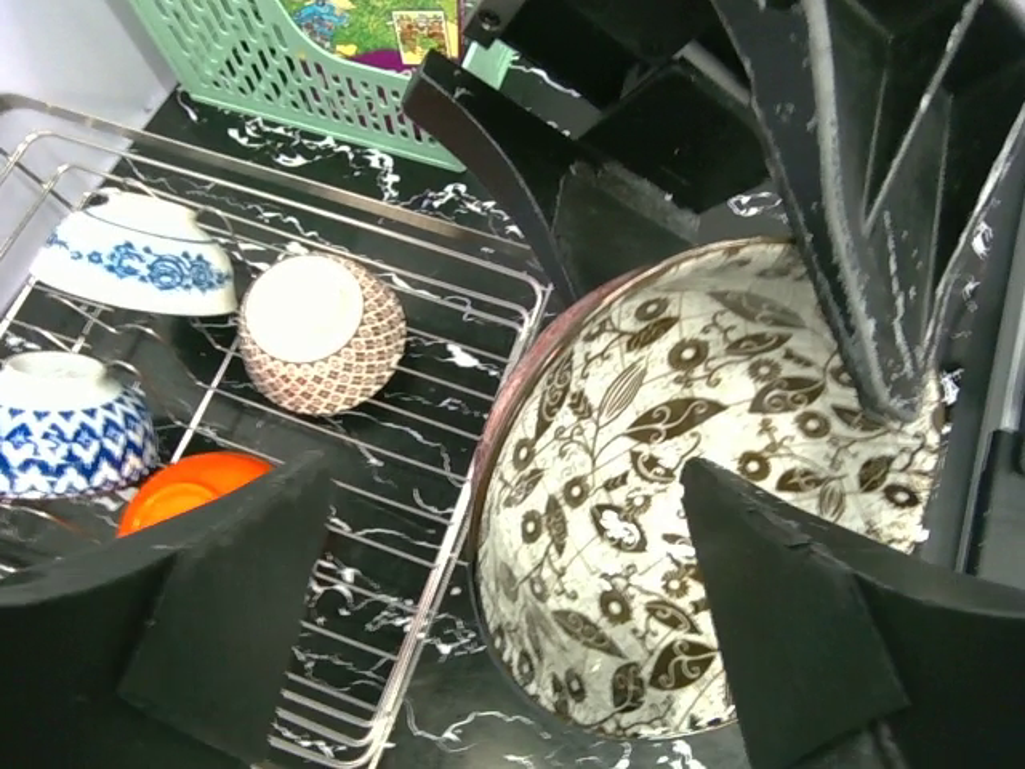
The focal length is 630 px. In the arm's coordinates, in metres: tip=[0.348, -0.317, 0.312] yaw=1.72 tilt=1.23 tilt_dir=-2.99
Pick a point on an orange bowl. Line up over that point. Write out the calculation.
Orange bowl: at (194, 481)
Where the gripper would land: (506, 471)
Error right in the picture ≈ -0.185 m
Error up in the picture ≈ 0.041 m
Picture right, in the arm's axes = (cos(yaw), sin(yaw)) = (cos(1.72), sin(1.72)) = (-0.149, 0.989)
Picture up, in the arm's axes = (-sin(yaw), cos(yaw)) = (-0.989, -0.149)
Move = error right × picture right + error up × picture up = -0.185 × (-0.149, 0.989) + 0.041 × (-0.989, -0.149) = (-0.013, -0.189) m
Goal = tip + move = (0.348, -0.317) + (-0.013, -0.189) = (0.335, -0.506) m
Distance to move = √((-0.013)² + (-0.189)²) = 0.189 m
Lined up to begin with (within 0.02 m)? 0.189 ≥ 0.02, so no
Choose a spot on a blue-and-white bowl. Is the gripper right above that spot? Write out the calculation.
Blue-and-white bowl: at (133, 252)
Where the gripper would land: (506, 471)
Error right in the picture ≈ -0.224 m
Error up in the picture ≈ 0.167 m
Picture right, in the arm's axes = (cos(yaw), sin(yaw)) = (cos(1.72), sin(1.72)) = (-0.149, 0.989)
Picture up, in the arm's axes = (-sin(yaw), cos(yaw)) = (-0.989, -0.149)
Move = error right × picture right + error up × picture up = -0.224 × (-0.149, 0.989) + 0.167 × (-0.989, -0.149) = (-0.132, -0.246) m
Goal = tip + move = (0.348, -0.317) + (-0.132, -0.246) = (0.216, -0.563) m
Distance to move = √((-0.132)² + (-0.246)²) = 0.279 m
Lined up (within 0.02 m)? 0.279 ≥ 0.02, so no
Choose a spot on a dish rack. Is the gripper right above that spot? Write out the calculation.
Dish rack: at (404, 447)
Where the gripper would land: (506, 471)
Error right in the picture ≈ -0.078 m
Error up in the picture ≈ 0.086 m
Picture right, in the arm's axes = (cos(yaw), sin(yaw)) = (cos(1.72), sin(1.72)) = (-0.149, 0.989)
Picture up, in the arm's axes = (-sin(yaw), cos(yaw)) = (-0.989, -0.149)
Move = error right × picture right + error up × picture up = -0.078 × (-0.149, 0.989) + 0.086 × (-0.989, -0.149) = (-0.073, -0.090) m
Goal = tip + move = (0.348, -0.317) + (-0.073, -0.090) = (0.275, -0.407) m
Distance to move = √((-0.073)² + (-0.090)²) = 0.116 m
Lined up (within 0.02 m)? 0.116 ≥ 0.02, so no
